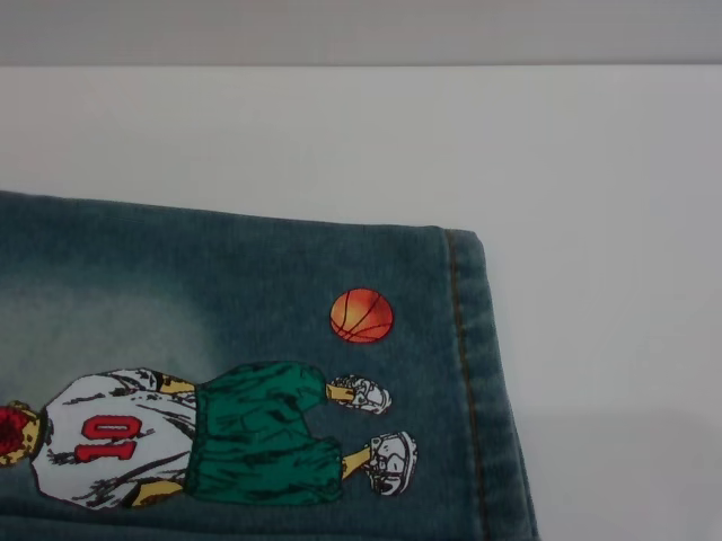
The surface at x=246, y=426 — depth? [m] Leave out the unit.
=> 0.260
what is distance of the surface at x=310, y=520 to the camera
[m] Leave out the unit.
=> 0.238
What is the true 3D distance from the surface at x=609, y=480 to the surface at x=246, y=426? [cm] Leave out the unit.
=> 13.8
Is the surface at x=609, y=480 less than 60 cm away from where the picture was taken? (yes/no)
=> yes
